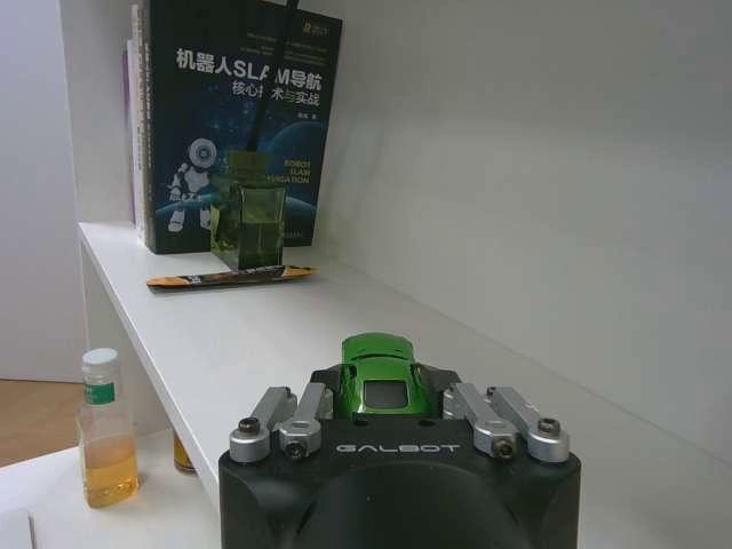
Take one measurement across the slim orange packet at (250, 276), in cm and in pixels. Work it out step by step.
Physical size ~ 14.6 cm
Opposite edges: (148, 286), (310, 271)
Apparent size = sqrt((310 - 148)**2 + (286 - 271)**2) = 163 px
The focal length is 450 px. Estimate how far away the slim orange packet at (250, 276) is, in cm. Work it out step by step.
Distance = focal length * physical size / apparent size = 450 * 14.6 / 163 = 40.3 cm
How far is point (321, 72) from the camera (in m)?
0.486
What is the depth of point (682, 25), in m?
0.238
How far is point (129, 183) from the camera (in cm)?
57.9
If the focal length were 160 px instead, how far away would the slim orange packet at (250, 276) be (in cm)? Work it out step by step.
Distance = focal length * physical size / apparent size = 160 * 14.6 / 163 = 14.3 cm
